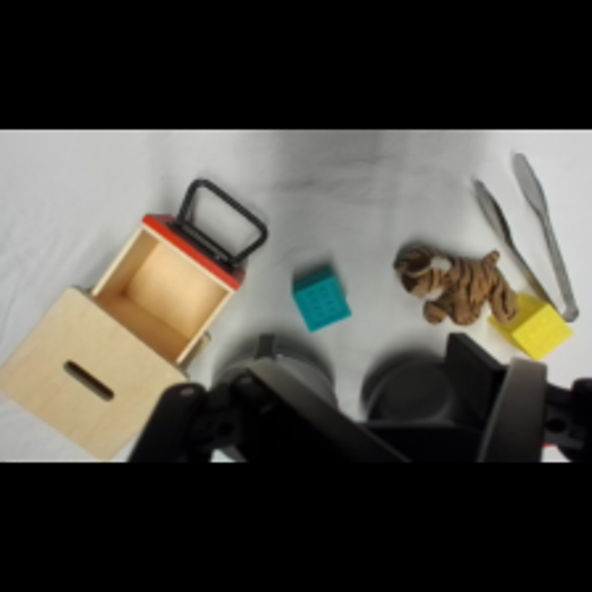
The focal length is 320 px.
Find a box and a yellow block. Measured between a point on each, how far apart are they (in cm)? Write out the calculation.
Box: at (77, 373), depth ≈ 35.5 cm
Yellow block: at (535, 329), depth ≈ 40.1 cm
Difference across the image ≈ 54.4 cm
Depth difference = 40.1 - 35.5 = 4.6 cm
Straight-line distance = sqrt(difference across the image^2 + depth difference^2) = sqrt(54.4^2 + 4.6^2) = 54.6 cm
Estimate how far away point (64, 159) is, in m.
0.377
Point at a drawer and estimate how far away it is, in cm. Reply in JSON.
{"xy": [162, 294], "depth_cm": 42.3}
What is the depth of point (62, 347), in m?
0.340
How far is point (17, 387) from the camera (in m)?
0.348
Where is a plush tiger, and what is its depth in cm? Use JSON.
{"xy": [455, 284], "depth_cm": 38.1}
